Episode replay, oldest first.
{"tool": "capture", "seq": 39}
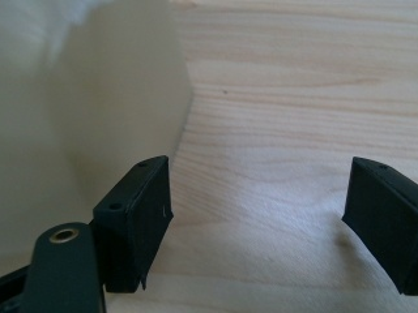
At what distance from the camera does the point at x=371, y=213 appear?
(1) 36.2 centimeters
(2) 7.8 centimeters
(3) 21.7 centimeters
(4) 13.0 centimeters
2
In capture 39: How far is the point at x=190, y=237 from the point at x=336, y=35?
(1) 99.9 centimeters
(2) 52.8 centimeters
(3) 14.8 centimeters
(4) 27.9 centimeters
3
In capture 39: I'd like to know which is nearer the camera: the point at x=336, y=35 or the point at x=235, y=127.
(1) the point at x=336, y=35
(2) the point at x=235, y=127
2
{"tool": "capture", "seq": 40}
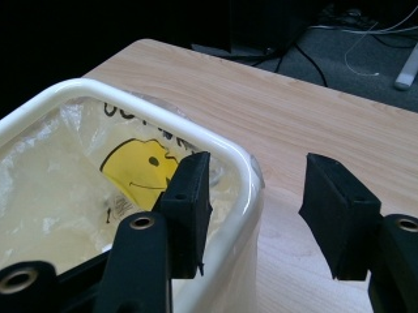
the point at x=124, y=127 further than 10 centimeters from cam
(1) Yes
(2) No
1
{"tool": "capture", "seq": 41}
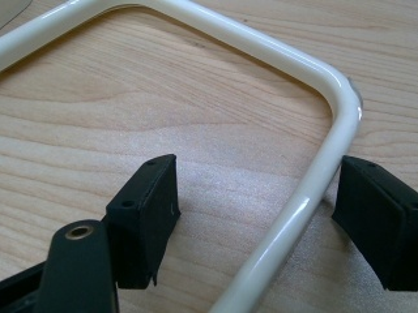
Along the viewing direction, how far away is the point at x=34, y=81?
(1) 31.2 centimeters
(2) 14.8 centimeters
2
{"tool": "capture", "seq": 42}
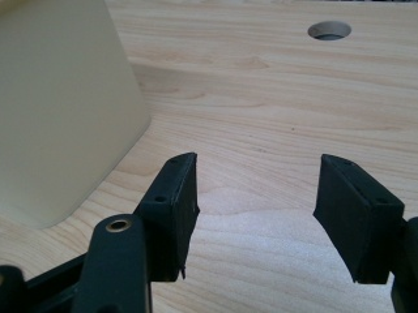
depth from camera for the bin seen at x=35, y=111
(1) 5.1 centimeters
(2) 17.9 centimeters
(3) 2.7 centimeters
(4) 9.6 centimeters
2
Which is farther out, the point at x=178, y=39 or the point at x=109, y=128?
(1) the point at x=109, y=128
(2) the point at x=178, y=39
2
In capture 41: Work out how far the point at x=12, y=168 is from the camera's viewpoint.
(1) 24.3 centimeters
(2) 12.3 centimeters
2
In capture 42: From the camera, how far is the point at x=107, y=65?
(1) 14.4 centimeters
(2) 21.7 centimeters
2
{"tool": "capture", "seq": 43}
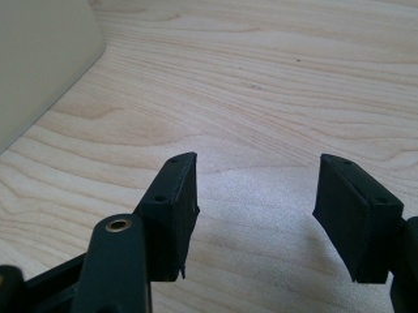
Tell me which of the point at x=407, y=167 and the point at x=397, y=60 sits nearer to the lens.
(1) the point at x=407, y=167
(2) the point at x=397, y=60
1
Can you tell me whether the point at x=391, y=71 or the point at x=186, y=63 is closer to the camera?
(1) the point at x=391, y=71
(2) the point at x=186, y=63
1
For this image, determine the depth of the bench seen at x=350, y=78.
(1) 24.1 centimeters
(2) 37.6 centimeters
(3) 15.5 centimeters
3
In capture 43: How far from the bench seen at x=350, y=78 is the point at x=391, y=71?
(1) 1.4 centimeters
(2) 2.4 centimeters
2
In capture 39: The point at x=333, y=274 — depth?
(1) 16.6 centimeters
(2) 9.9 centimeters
2
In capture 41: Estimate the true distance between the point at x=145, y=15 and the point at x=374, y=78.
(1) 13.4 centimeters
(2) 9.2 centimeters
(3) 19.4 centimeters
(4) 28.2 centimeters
1
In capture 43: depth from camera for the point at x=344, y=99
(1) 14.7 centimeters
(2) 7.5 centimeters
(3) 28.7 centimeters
1
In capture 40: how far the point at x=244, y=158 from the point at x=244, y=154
0.3 centimeters
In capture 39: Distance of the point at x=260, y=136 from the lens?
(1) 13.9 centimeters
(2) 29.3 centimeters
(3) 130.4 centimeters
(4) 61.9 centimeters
1
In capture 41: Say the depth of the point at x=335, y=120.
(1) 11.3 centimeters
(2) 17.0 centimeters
1
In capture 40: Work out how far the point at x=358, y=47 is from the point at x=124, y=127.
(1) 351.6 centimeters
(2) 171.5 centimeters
2
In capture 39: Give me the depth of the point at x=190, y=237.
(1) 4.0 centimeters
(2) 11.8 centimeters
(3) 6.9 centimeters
2
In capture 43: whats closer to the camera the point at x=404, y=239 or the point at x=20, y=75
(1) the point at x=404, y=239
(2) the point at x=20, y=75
1
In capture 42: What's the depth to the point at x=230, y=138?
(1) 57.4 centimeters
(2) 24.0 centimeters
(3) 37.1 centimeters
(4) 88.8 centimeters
2
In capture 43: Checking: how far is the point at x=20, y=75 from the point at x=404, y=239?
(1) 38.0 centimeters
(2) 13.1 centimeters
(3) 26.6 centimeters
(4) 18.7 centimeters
4
